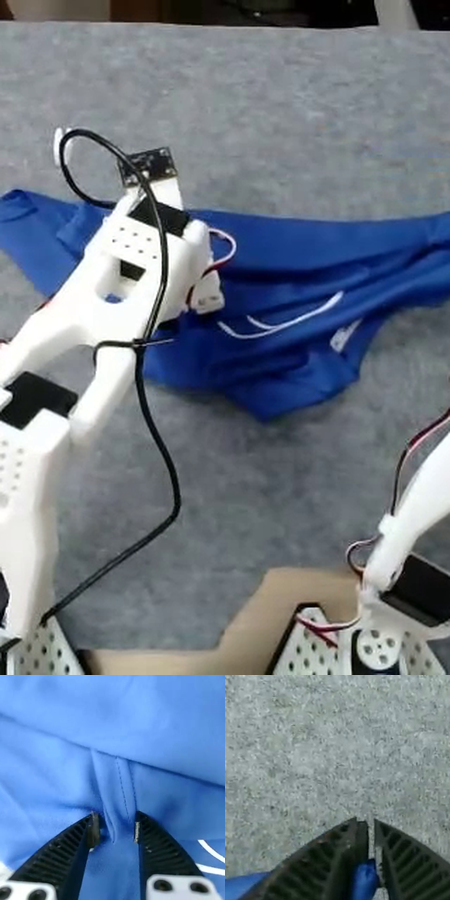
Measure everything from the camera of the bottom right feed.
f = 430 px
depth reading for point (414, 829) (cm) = 22
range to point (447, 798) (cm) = 23
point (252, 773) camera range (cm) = 21
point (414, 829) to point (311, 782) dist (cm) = 6
